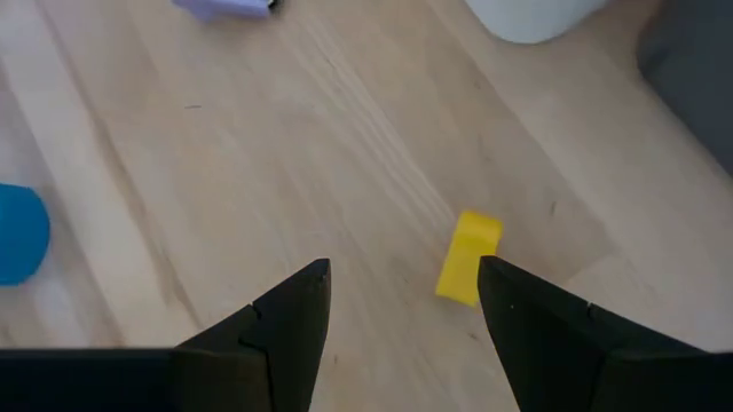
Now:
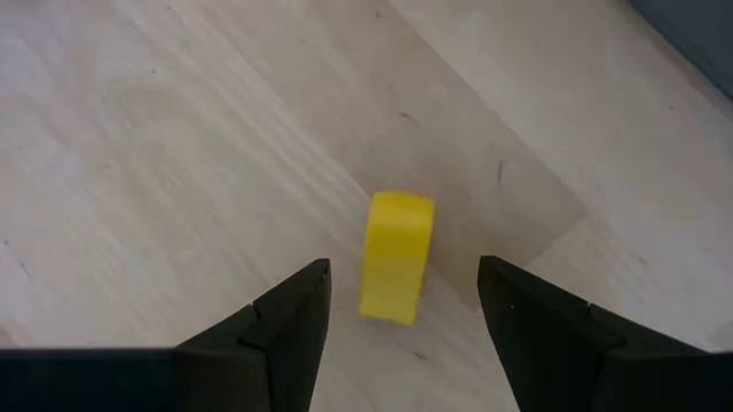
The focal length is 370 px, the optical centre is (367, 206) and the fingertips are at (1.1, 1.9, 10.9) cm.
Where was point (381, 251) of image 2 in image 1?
[460, 252]
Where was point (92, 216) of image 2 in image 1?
[247, 197]
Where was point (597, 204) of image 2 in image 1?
[625, 243]
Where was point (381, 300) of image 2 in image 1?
[454, 286]
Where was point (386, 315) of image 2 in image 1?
[456, 297]
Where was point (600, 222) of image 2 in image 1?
[626, 257]
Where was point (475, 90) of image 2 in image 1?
[543, 149]
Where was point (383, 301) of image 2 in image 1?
[455, 287]
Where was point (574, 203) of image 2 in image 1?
[606, 240]
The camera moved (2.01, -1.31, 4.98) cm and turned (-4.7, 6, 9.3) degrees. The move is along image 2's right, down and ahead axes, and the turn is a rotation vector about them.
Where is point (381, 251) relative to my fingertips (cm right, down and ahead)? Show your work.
In image 1: (460, 252)
Lens distortion: small
With the camera's turn undone = (460, 252) rotated by (4.7, -6, -9.3) degrees = (423, 209)
Shift in x = 423 - 381 = 42 px
Pixels from centre = 423 - 367 = 56 px
Depth = (focal length * move right - pixels from centre * move ahead) / shift = (370 * 2.01 - 56 * 4.98) / 42 = (743.7 - 278.88) / 42 = 464.82 / 42 = 11.1 cm
Right of the camera = (x - centre x) * depth / focal length = (381 - 367) * 11.1 / 370 = 0.4 cm
Down from the camera = (y - centre y) * depth / focal length = (251 - 206) * 11.1 / 370 = 1.4 cm
Offset = (right, down, depth) - fingertips = (0.4, 1.4, 11.1) - (1.1, 1.9, 10.9) = (-0.7, -0.5, 0.2) cm
Is that point where the fingertips would close? yes
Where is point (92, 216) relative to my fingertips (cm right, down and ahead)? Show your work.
In image 1: (247, 197)
Lens distortion: small
With the camera's turn undone = (247, 197) rotated by (4.7, -6, -9.3) degrees = (200, 189)
Shift in x = 200 - 92 = 108 px
Pixels from centre = 200 - 367 = -167 px
Depth = (focal length * move right - pixels from centre * move ahead) / shift = (370 * 2.01 - (-167) * 4.98) / 108 = (743.7 - (-831.66)) / 108 = 1575.36 / 108 = 14.6 cm
Right of the camera = (x - centre x) * depth / focal length = (92 - 367) * 14.6 / 370 = -10.9 cm
Down from the camera = (y - centre y) * depth / focal length = (216 - 206) * 14.6 / 370 = 0.4 cm
Offset = (right, down, depth) - fingertips = (-10.9, 0.4, 14.6) - (1.1, 1.9, 10.9) = (-12.0, -1.5, 3.7) cm
Is that point where the fingertips would close? no
